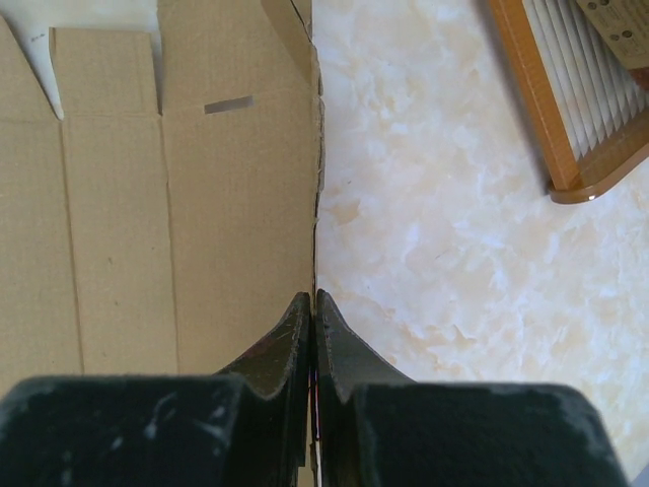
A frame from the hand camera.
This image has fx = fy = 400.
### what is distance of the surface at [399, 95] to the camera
256mm.

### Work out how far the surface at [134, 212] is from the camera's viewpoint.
210mm, roughly.

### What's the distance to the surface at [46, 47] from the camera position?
About 187mm.

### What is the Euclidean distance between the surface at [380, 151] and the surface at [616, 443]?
roughly 391mm

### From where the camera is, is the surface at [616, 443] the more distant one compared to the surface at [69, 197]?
yes

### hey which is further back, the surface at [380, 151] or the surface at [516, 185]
The surface at [516, 185] is the farther one.

